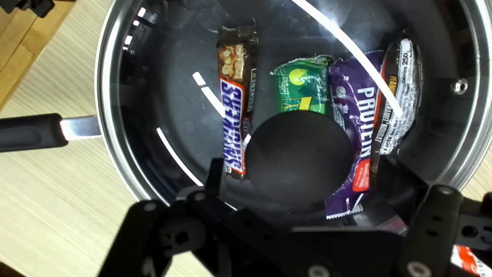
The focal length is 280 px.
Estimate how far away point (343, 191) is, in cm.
24.9
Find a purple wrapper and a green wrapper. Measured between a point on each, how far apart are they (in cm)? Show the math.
Purple wrapper: pixel (354, 87), depth ≈ 21.9 cm
Green wrapper: pixel (301, 76), depth ≈ 22.3 cm
Difference across the image ≈ 4.2 cm
Depth difference = 22.3 - 21.9 = 0.4 cm
Total distance = sqrt(difference across the image^2 + depth difference^2) = sqrt(4.2^2 + 0.4^2) = 4.2 cm
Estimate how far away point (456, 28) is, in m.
0.192
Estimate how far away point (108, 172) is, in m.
0.302
